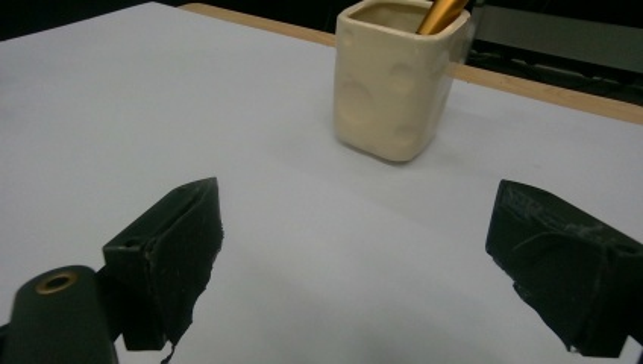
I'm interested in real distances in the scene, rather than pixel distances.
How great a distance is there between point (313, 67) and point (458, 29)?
231mm

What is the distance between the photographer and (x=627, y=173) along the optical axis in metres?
0.28

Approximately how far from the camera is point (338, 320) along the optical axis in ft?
0.60

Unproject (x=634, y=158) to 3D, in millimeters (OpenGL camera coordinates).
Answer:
(281, 21, -294)

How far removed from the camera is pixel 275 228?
0.758 feet

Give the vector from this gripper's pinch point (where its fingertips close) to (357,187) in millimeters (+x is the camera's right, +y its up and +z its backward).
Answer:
(20, 2, -150)

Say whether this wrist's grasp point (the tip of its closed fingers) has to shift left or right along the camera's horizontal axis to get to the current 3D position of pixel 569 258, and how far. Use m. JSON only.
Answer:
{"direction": "right", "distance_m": 0.043}

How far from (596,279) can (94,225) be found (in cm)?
27.0

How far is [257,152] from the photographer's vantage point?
0.29 metres

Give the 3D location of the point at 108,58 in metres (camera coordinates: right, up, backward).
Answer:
(-0.283, 0.164, -0.436)

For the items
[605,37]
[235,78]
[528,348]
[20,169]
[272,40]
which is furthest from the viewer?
[605,37]

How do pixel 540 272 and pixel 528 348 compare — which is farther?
pixel 528 348

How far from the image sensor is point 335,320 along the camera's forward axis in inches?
7.25

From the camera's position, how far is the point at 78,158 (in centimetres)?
28.4

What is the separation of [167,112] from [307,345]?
27.3cm

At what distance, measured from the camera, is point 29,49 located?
45.5 cm

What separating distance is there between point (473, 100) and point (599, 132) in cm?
12.0

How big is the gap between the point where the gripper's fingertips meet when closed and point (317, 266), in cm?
10.8

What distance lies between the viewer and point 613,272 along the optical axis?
6.1cm

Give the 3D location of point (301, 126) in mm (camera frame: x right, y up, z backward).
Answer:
(-19, 54, -323)

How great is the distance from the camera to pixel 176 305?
70 mm

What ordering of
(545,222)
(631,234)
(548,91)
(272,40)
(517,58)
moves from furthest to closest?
(517,58), (272,40), (548,91), (631,234), (545,222)

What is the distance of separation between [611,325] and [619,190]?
271 millimetres

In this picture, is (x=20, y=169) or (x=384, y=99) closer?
(x=384, y=99)

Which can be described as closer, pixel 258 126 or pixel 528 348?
pixel 528 348

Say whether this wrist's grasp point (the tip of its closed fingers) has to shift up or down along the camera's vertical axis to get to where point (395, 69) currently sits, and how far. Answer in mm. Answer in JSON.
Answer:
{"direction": "up", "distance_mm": 83}

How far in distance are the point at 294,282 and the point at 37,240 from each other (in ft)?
0.58
